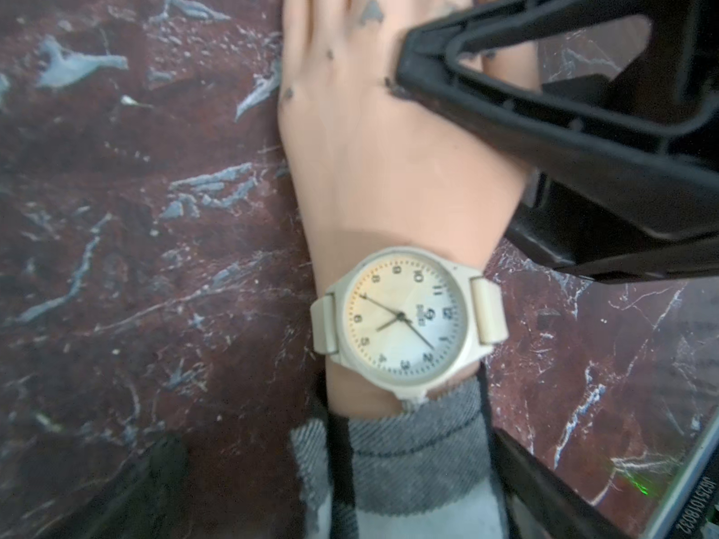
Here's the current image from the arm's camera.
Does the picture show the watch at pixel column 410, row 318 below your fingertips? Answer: No.
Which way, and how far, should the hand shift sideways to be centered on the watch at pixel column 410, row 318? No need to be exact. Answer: In the left-right direction, the watch at pixel column 410, row 318 is displaced from the claw by 2 centimetres to the right.
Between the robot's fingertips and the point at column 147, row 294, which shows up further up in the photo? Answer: In the photo, the point at column 147, row 294 appears further up.
